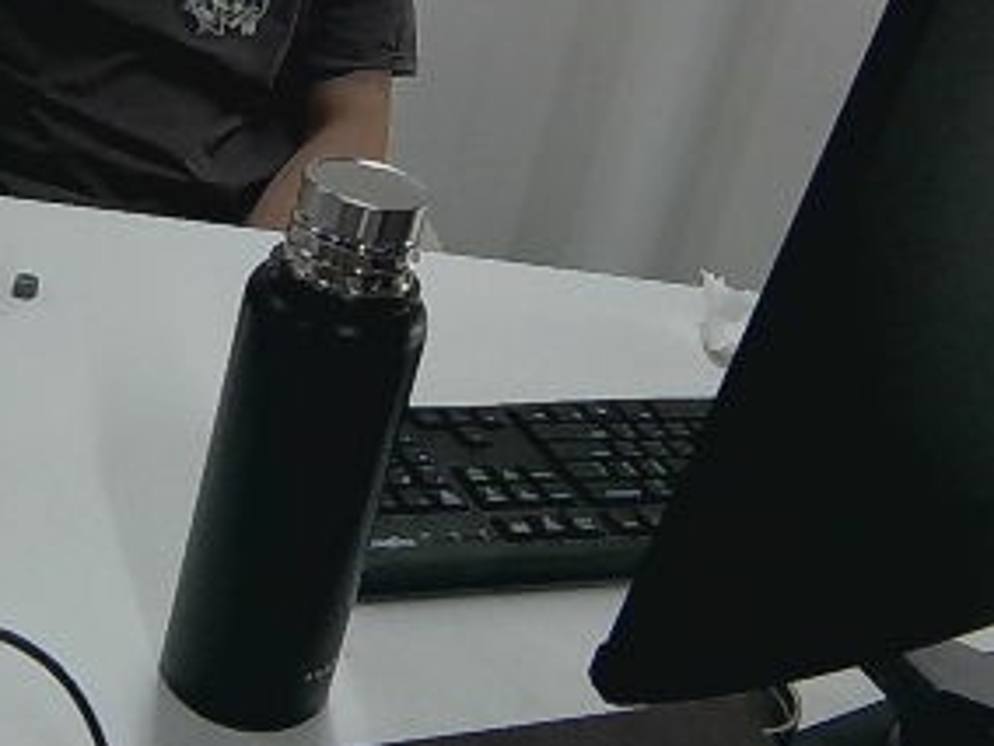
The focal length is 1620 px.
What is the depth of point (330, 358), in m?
0.582
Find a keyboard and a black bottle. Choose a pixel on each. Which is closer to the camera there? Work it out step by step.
Keyboard: pixel (502, 495), depth ≈ 80.8 cm
Black bottle: pixel (323, 355), depth ≈ 58.2 cm
Comparison: 58.2 < 80.8
Closer: black bottle
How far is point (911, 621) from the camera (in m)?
0.544
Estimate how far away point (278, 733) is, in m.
0.644
